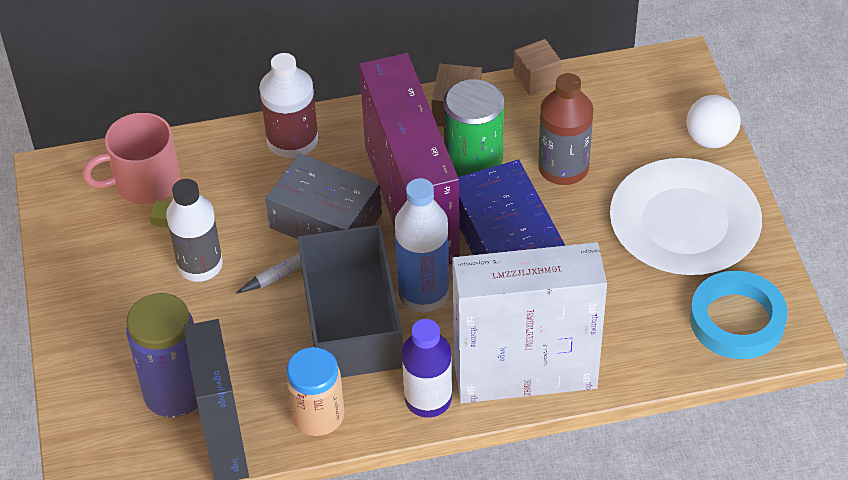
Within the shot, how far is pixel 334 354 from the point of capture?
2.014 meters

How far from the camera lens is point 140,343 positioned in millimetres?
1917

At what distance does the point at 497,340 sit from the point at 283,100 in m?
0.450

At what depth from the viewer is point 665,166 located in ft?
7.290

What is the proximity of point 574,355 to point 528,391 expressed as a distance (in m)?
0.079

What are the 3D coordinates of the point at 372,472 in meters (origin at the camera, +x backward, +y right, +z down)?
(-2.805, -0.081, 0.364)

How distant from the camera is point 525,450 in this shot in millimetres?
2823

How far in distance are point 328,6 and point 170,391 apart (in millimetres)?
810

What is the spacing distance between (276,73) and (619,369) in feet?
1.796

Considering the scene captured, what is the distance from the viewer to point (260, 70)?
2.664 m

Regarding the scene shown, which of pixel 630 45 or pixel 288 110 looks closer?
pixel 288 110

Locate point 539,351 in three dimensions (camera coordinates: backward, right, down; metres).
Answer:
(-1.962, 0.127, 0.122)

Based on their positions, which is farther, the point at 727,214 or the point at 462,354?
the point at 727,214

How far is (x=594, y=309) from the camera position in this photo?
6.275 ft

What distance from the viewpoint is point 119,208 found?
2217mm

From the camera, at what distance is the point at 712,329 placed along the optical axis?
6.734ft

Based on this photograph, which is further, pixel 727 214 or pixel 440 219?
pixel 727 214

